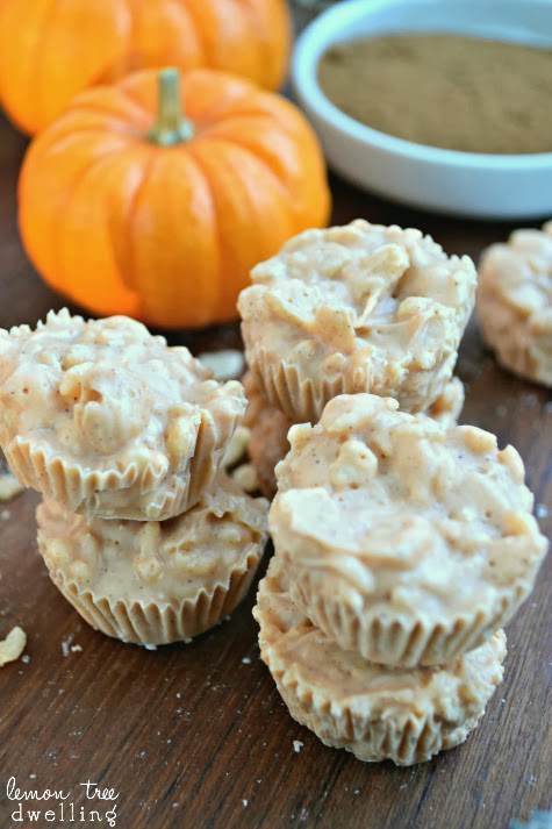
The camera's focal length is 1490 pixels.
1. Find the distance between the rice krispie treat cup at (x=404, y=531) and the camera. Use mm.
262 mm
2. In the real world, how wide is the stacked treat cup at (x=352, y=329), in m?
0.053 m
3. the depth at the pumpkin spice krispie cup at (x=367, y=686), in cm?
28.0 cm
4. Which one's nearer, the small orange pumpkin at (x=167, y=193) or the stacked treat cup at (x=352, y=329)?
The stacked treat cup
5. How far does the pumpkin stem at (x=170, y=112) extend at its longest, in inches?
0.8 in
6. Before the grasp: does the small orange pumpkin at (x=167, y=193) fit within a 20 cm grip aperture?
Yes
